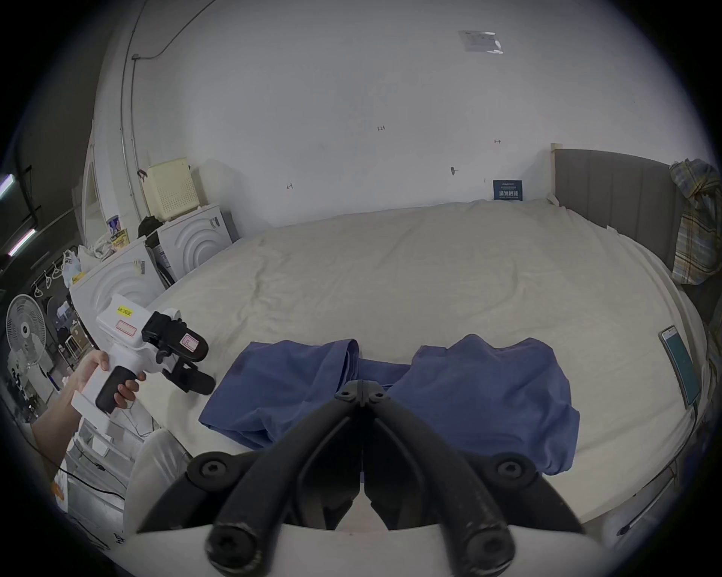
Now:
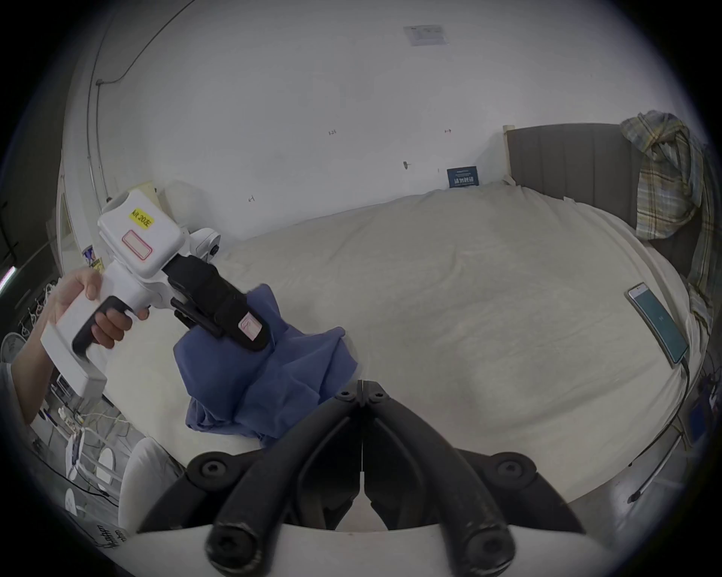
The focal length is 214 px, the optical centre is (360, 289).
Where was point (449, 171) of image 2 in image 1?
[495, 183]
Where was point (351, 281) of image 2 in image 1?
[410, 288]
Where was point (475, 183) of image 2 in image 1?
[519, 197]
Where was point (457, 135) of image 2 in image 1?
[505, 146]
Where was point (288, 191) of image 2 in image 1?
[329, 183]
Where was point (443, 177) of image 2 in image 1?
[489, 187]
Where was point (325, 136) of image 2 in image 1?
[373, 131]
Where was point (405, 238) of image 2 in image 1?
[460, 248]
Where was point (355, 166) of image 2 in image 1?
[401, 166]
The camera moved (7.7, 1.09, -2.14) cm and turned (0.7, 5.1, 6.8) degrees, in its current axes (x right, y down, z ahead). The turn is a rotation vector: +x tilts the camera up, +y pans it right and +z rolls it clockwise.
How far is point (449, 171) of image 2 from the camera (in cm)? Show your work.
Match in image 1: (495, 183)
Lens distortion: too large to triangulate
Estimated depth ≈ 99.0 cm
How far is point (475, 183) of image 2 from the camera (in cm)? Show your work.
Match in image 1: (519, 197)
Lens distortion: too large to triangulate
Estimated depth ≈ 99.3 cm
